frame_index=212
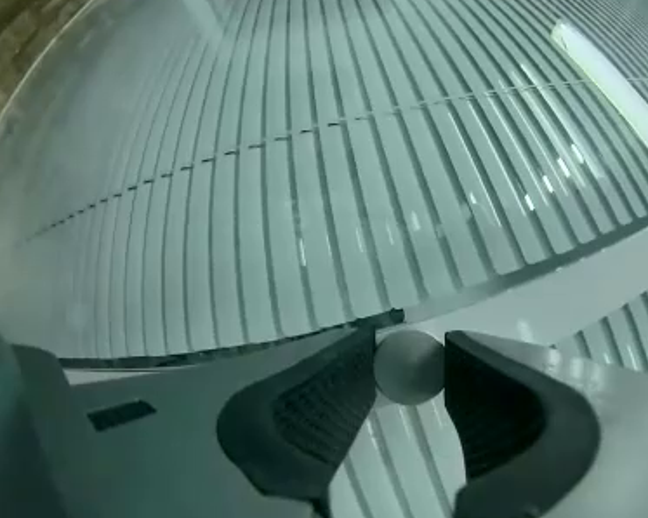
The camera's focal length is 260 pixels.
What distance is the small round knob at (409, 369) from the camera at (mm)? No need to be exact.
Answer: About 109mm
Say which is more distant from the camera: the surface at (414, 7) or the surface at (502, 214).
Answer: The surface at (414, 7)
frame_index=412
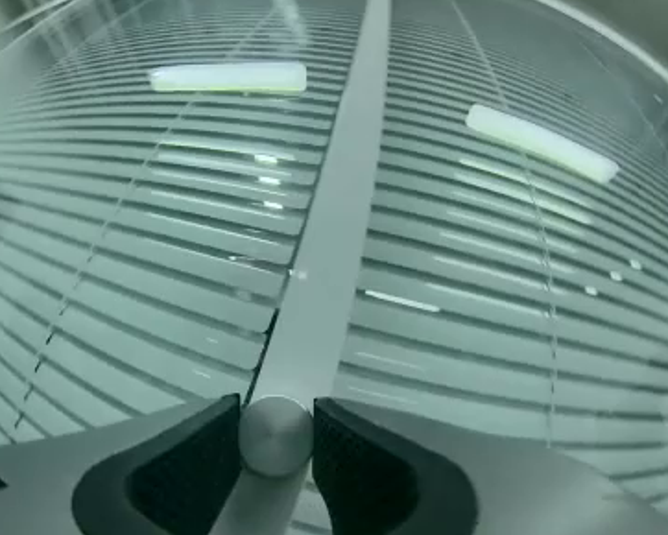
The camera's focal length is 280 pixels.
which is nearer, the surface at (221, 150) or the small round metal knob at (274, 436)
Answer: The small round metal knob at (274, 436)
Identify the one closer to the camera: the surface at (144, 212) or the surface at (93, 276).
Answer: The surface at (93, 276)
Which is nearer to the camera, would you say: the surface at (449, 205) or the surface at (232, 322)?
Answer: The surface at (232, 322)
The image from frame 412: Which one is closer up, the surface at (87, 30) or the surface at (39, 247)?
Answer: The surface at (39, 247)
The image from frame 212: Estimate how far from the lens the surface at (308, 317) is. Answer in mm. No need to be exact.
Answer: About 176mm
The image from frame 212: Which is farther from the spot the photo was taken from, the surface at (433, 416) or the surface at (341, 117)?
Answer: The surface at (341, 117)
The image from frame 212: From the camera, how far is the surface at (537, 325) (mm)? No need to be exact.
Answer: About 110mm
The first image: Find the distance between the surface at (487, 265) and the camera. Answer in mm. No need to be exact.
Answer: About 150mm
